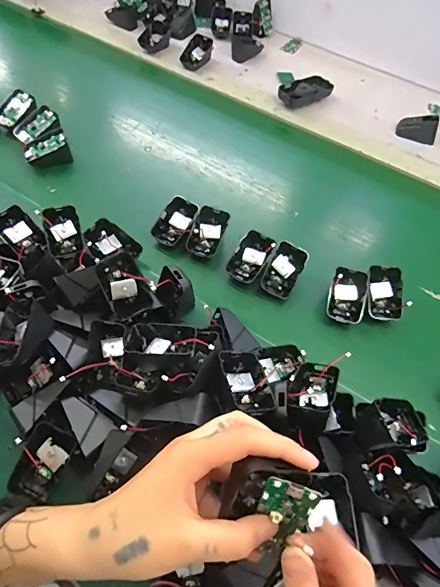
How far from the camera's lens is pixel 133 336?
0.405 metres

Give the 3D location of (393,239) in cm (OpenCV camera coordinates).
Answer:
(25.5, -8.0, 57.7)

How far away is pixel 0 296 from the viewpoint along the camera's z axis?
442 mm

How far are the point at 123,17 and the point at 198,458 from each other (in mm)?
955

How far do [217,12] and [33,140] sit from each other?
55.0 cm

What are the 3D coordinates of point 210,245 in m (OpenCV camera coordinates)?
(-0.014, -0.065, 0.538)

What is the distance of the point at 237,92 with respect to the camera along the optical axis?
753 mm

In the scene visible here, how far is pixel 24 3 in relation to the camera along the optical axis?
901mm

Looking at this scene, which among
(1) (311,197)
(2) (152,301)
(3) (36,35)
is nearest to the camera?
(2) (152,301)

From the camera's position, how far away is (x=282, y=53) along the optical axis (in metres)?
0.837

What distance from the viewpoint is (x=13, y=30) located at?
91.9 cm

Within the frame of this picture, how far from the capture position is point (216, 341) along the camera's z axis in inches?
15.67

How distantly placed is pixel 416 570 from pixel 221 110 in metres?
0.729

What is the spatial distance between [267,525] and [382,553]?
139 millimetres

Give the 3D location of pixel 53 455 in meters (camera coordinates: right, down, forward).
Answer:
(-0.165, 0.160, 0.387)

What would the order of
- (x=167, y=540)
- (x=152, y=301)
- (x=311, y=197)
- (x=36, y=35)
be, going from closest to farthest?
1. (x=167, y=540)
2. (x=152, y=301)
3. (x=311, y=197)
4. (x=36, y=35)

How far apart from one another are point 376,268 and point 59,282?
383 mm

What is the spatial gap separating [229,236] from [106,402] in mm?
283

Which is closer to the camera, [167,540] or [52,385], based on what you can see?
[167,540]

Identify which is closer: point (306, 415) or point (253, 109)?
point (306, 415)

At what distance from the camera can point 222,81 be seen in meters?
0.774

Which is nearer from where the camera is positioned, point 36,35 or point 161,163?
point 161,163

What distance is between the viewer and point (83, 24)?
2.932 feet
